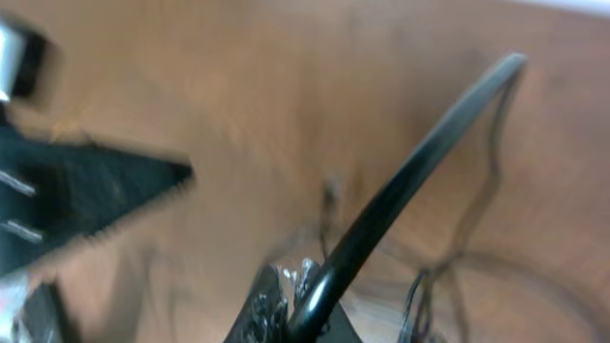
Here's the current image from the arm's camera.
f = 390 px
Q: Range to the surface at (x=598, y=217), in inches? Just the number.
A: 13.4
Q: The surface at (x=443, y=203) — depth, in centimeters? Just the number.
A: 40.3
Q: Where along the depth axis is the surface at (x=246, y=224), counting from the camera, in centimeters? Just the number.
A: 50.8
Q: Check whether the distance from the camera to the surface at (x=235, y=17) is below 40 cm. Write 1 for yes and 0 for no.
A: 0
